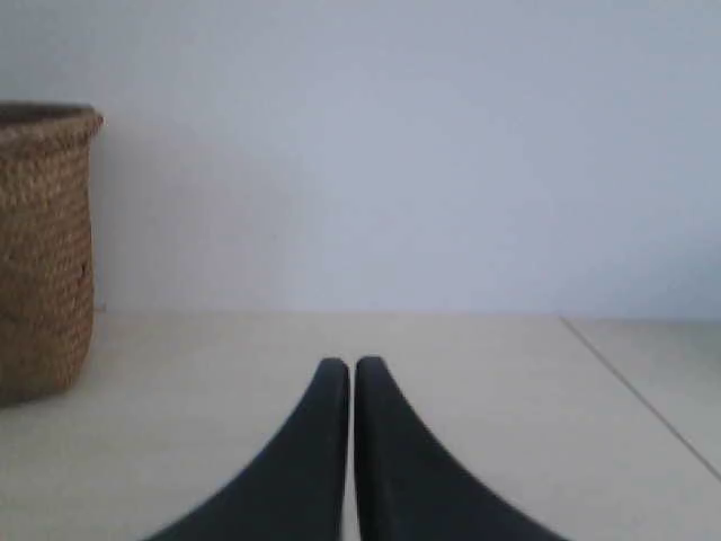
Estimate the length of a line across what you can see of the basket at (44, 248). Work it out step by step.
Actual size ≈ 28.8 cm
Edges: (51, 104), (51, 395)
Size in the image = 395 − 104 = 291 px
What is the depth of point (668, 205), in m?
0.689
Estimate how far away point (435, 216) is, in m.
0.668
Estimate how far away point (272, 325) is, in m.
0.663
